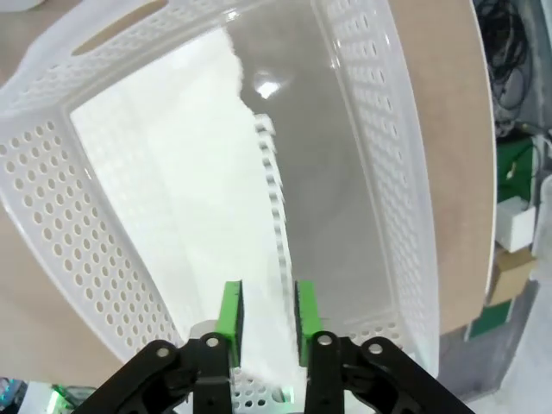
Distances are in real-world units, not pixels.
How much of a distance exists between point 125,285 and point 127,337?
0.04 m

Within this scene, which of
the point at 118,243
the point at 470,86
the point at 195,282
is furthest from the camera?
the point at 195,282

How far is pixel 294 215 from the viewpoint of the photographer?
8.43 inches

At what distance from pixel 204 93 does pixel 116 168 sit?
0.08 metres

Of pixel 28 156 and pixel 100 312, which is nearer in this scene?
pixel 28 156

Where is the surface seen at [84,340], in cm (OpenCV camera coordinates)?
(-22.3, 14.3, 29.6)

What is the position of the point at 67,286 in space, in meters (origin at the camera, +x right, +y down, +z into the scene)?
(-0.131, 0.044, 0.163)

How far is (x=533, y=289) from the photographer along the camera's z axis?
4.387 feet

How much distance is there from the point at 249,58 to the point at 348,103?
6.4 centimetres

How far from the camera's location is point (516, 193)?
95.7cm

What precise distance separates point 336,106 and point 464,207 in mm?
127

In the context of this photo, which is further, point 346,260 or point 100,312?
point 346,260

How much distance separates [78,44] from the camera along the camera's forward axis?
10.4cm

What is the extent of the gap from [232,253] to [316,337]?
0.13m

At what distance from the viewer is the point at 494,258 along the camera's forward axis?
1.02m

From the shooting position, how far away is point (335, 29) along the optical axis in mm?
150

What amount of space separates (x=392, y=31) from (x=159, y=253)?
21.1 cm

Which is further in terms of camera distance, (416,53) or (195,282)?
(195,282)

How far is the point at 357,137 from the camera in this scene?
18.7 centimetres

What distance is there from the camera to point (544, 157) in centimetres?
96.7

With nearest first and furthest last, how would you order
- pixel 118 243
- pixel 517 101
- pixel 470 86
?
pixel 470 86 < pixel 118 243 < pixel 517 101

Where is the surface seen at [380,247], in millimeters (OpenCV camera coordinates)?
(78, 24, 228)

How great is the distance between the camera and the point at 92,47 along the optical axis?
0.12 m
